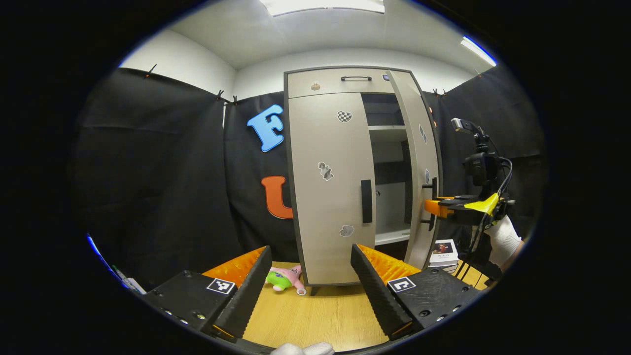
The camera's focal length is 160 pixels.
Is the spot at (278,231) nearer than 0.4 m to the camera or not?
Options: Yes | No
No
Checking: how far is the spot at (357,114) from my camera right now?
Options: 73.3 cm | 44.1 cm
44.1 cm
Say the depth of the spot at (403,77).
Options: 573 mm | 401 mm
401 mm
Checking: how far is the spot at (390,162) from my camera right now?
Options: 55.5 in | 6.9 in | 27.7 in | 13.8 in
27.7 in
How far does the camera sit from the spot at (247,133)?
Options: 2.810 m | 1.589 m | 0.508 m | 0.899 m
0.899 m
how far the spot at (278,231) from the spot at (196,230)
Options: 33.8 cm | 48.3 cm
48.3 cm
